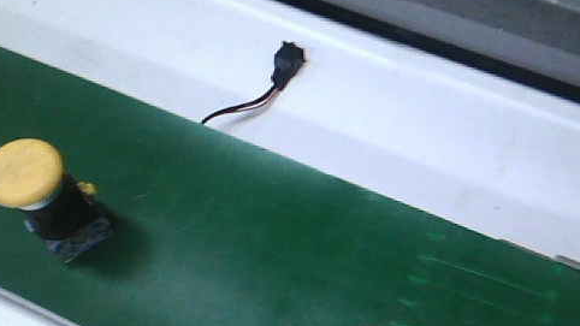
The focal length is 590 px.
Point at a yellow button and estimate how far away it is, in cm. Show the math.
Pixel: (23, 171)
Endpoints: (22, 138), (22, 207)
Span in pixels = 207 − 138 = 69 px
Physical span ≈ 3.6 cm
Depth = focal length × physical span ÷ span in pixels = 590 × 3.6 ÷ 69 = 30.8 cm
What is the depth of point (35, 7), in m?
0.53
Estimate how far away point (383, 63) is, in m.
0.50
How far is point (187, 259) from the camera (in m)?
0.35
